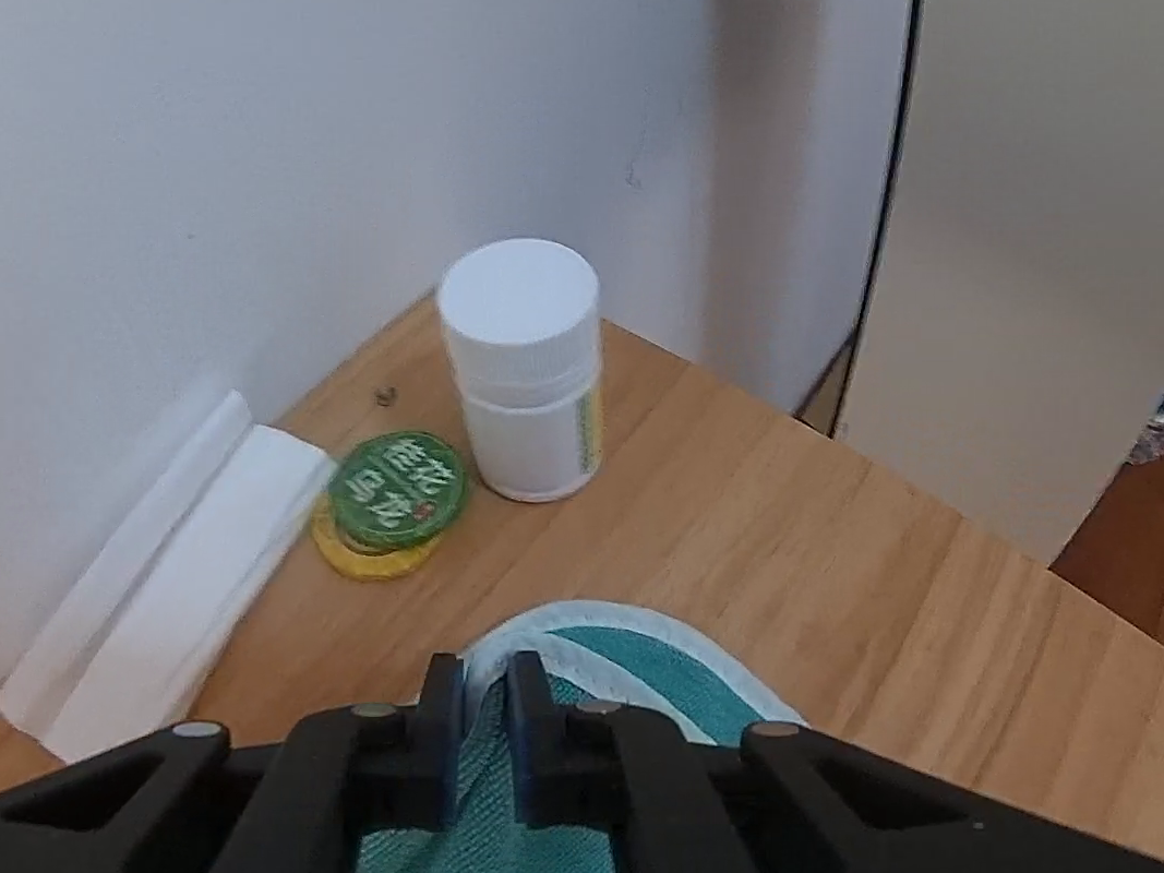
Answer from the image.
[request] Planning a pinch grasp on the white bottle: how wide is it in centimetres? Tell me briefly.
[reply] Approximately 3.9cm.
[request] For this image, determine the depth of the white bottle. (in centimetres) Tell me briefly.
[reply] Roughly 20.7cm from the viewpoint.
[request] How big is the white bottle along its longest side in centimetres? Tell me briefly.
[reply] Maybe 7.5cm.
